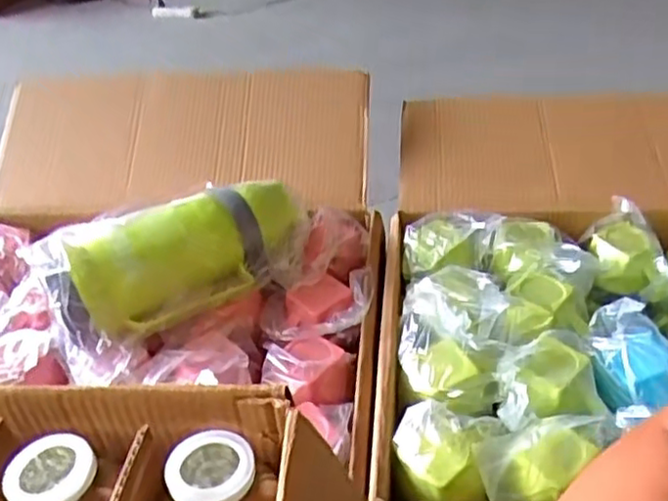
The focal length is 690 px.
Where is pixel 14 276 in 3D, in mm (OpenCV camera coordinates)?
(-428, 35, 955)

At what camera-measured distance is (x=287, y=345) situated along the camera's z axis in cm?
76.6

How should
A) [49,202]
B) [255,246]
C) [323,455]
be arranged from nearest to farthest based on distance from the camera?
[323,455] → [255,246] → [49,202]

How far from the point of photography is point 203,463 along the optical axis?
1.637ft

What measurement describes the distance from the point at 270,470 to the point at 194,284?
359mm

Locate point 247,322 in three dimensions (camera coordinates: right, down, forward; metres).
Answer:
(-0.101, 0.085, 0.821)

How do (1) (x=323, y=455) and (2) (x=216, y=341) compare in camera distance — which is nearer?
(1) (x=323, y=455)

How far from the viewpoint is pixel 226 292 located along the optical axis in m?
0.841

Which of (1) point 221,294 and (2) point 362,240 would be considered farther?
(2) point 362,240

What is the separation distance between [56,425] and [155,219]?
1.153 feet

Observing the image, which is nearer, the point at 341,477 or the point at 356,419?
the point at 341,477

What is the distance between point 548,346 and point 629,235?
0.853ft

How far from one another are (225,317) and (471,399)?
1.023 ft

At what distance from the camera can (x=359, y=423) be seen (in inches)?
26.78

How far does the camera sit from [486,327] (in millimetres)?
776

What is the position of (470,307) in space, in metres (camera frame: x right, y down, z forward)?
(0.158, 0.066, 0.791)

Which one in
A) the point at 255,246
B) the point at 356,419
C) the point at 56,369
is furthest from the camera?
the point at 255,246

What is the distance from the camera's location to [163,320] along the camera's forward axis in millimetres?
816

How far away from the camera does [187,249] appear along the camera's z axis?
0.823 m

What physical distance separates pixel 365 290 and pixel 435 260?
117 mm

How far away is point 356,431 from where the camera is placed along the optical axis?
67.6cm

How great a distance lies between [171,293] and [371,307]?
0.234 meters

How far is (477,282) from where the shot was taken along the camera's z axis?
0.826 m
